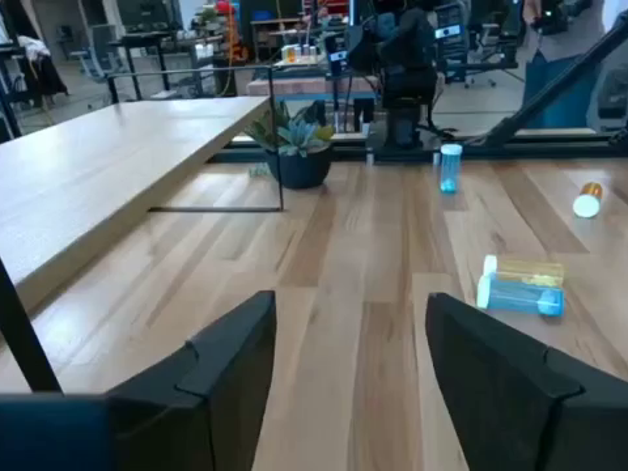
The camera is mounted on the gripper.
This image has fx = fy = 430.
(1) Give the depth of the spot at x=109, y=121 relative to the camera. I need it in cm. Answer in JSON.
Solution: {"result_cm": 43.4}
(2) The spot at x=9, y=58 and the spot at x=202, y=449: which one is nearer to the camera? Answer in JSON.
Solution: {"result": "spot at x=202, y=449"}
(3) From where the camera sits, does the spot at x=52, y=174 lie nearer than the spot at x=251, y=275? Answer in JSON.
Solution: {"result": true}
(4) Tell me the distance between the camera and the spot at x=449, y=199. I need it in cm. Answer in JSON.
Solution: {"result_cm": 55.8}
